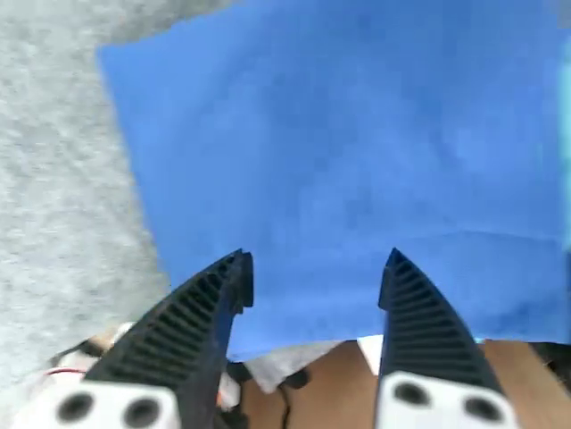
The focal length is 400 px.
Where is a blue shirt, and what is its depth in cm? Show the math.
Pixel: (357, 134)
Edges: (136, 180), (563, 180)
Size in the image = 563 - 136 = 427 px
Physical size ≈ 20.5 cm
Depth = focal length * physical size / size in the image = 400 * 20.5 / 427 = 19.2 cm
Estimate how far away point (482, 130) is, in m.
0.18
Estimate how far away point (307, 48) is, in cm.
17.6
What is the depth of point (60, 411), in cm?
7.1
